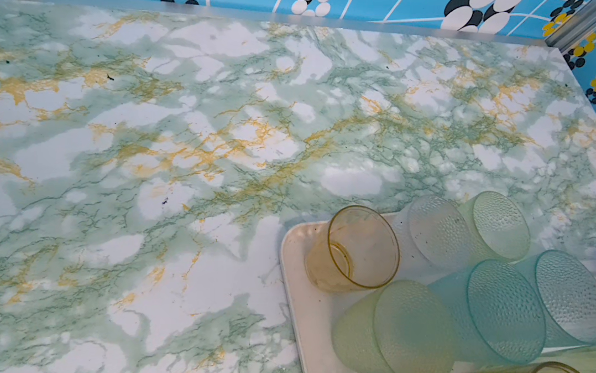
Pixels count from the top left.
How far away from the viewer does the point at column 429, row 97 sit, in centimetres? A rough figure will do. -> 60 centimetres
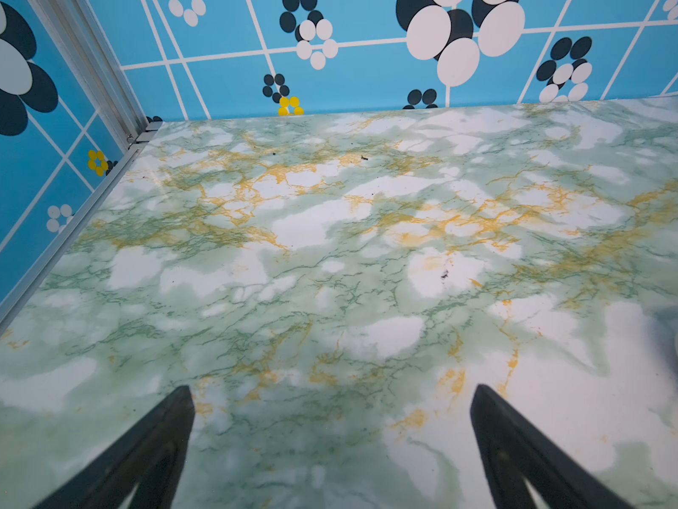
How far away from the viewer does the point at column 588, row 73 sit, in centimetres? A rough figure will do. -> 39 centimetres
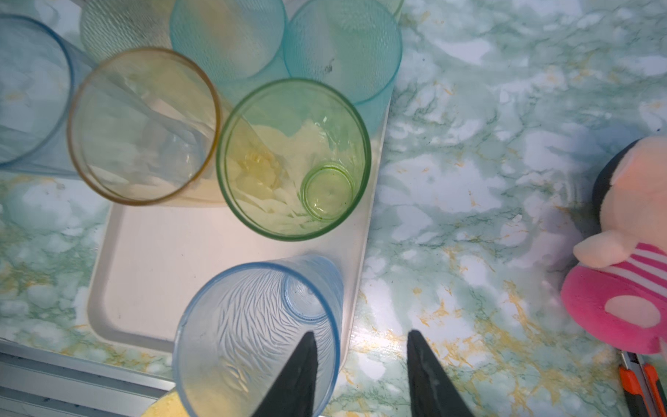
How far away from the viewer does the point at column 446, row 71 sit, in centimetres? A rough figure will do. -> 27 centimetres
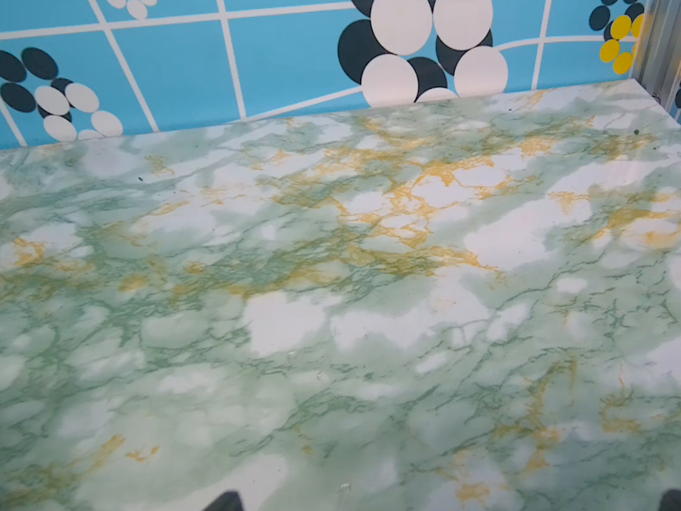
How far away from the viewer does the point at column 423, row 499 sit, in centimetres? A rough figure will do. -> 16 centimetres
